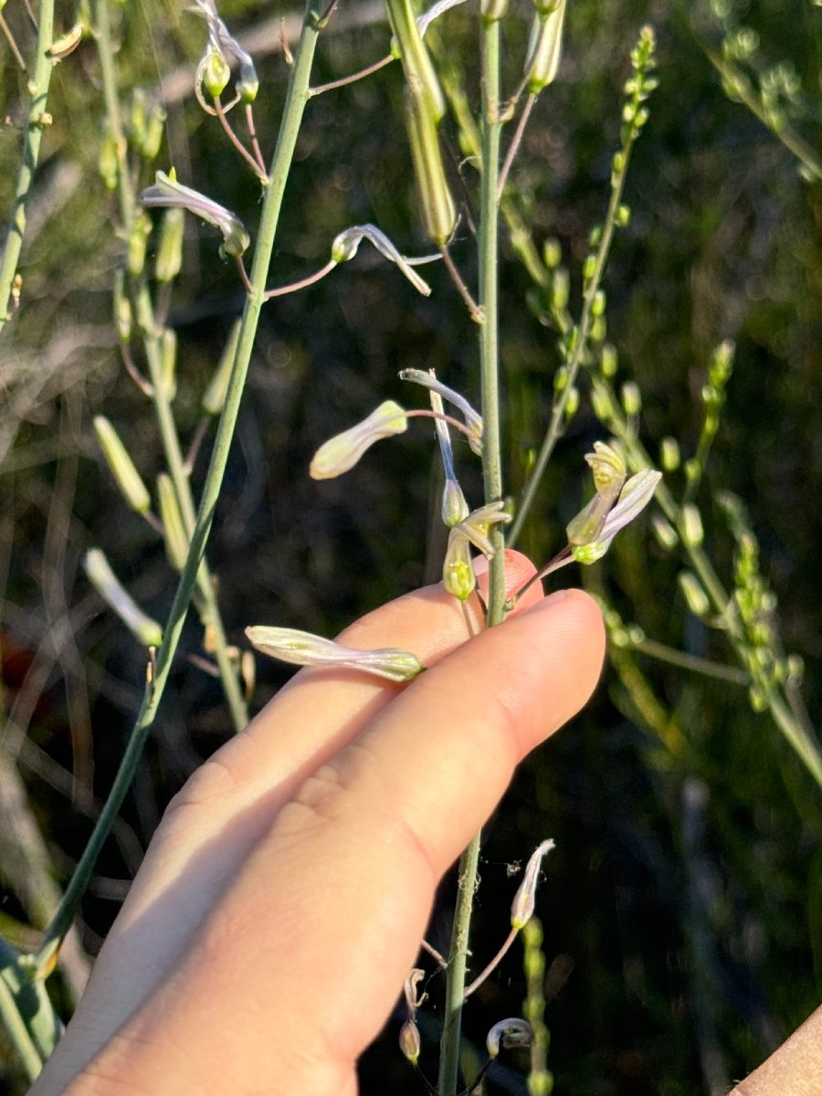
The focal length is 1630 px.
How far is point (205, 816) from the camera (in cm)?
20.6
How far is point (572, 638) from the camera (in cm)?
20.3
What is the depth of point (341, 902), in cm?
18.2
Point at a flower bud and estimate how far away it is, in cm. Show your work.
Position in the image: (331, 653)
Opposite edges: (246, 634), (421, 669)
Apparent span = sqrt((421 - 246)**2 + (669 - 634)**2) = 178 px
True span ~ 2.3 cm
Depth = focal length * true span / apparent span = 1630 * 2.3 / 178 = 21.1 cm
